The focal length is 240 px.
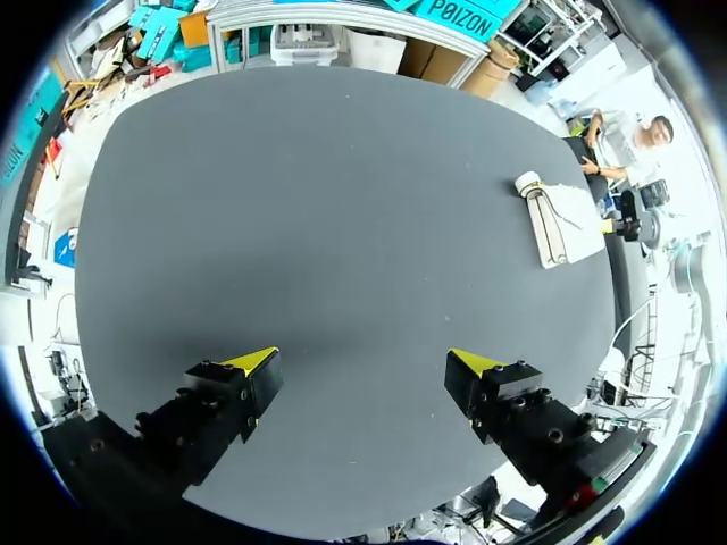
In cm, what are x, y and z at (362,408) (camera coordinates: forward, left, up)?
(21.8, 0.0, -14.1)

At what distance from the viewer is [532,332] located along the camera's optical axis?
11.59 inches

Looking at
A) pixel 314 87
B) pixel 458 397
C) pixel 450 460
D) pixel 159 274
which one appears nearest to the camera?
pixel 458 397

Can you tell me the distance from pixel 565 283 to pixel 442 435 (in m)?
0.357

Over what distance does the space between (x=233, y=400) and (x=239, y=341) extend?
0.157 meters

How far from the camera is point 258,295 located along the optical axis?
21.3 cm

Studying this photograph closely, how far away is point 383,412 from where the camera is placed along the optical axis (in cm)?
22.2

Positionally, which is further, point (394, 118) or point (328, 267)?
point (394, 118)

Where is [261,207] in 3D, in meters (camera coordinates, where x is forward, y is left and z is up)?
(0.227, 0.104, 0.065)

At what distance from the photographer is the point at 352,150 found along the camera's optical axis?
0.266 metres

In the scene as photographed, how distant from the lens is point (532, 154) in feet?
1.273

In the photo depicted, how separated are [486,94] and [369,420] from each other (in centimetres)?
128.0

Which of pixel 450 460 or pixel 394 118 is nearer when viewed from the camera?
pixel 450 460

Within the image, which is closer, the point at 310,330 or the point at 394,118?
the point at 310,330

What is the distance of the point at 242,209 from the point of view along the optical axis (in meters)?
0.221

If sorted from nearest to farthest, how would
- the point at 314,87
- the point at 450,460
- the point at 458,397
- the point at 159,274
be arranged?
the point at 458,397
the point at 159,274
the point at 450,460
the point at 314,87

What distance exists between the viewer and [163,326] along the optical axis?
0.586 ft

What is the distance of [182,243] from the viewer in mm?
198

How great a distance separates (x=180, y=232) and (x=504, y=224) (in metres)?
0.423

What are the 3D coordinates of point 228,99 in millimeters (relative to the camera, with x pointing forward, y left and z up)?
(236, 190, 243)

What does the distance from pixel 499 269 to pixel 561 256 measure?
0.434 feet

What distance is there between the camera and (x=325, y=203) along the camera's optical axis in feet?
0.805

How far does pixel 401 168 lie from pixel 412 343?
0.680 ft
